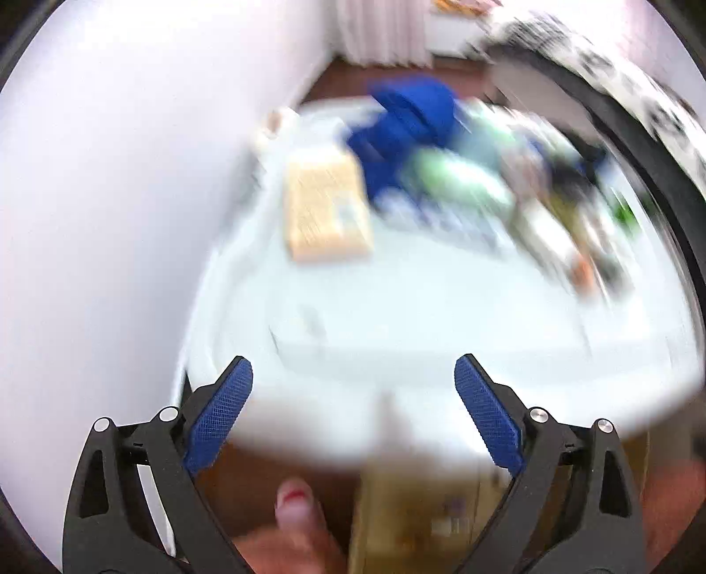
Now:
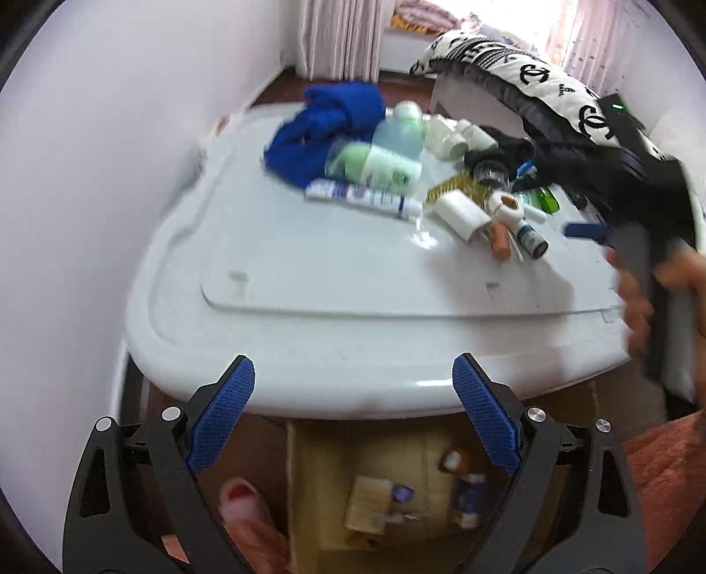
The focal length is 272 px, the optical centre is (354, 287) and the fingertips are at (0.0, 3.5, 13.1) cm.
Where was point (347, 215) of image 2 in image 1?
[429, 240]
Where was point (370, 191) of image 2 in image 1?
[454, 213]
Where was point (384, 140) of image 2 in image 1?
[465, 150]
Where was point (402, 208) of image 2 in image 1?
[487, 233]
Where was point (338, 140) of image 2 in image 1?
[416, 149]
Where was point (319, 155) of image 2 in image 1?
[394, 170]
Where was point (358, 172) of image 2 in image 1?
[441, 190]
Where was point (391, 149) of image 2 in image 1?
[473, 162]
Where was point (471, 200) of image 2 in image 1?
[559, 223]
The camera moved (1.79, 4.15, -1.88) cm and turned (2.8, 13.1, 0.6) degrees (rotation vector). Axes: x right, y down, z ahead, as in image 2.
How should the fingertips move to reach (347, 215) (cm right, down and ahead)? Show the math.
In image 1: (429, 240)
Lens distortion: small
Corrected for the turn = (429, 240) rotated by (-2.8, -13.1, -0.6) degrees = (364, 255)
Shift in y = 255 − 215 = 40 px
Pixels from centre = 255 − 287 = -32 px
Depth = (focal length × move down − pixels from centre × move ahead) / shift = (272 × 4.15 − (-32) × (-1.88)) / 40 = (1128.8 − 60.16) / 40 = 1068.64 / 40 = 26.7 cm
Right of the camera ≈ -0.8 cm
Down from the camera ≈ -7.3 cm
From the fingertips = (right, down, depth) − fingertips = (-0.8, -7.3, 26.7) − (0.0, 3.5, 13.1) = (-0.8, -10.8, 13.6) cm
Is that point where the fingertips would close? no
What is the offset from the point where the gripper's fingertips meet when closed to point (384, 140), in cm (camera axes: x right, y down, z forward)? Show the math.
In image 1: (465, 150)
Lens distortion: large, but it mostly cancels out here
Corrected for the turn = (465, 150) rotated by (-2.8, -13.1, -0.6) degrees = (395, 173)
Shift in y = 173 − 140 = 33 px
Pixels from centre = 173 − 287 = -114 px
Depth = (focal length × move down − pixels from centre × move ahead) / shift = (272 × 4.15 − (-114) × (-1.88)) / 33 = (1128.8 − 214.32) / 33 = 914.48 / 33 = 27.7 cm
Right of the camera ≈ 3.5 cm
Down from the camera ≈ -16.8 cm
From the fingertips = (right, down, depth) − fingertips = (3.5, -16.8, 27.7) − (0.0, 3.5, 13.1) = (3.5, -20.3, 14.6) cm
Is that point where the fingertips would close? no
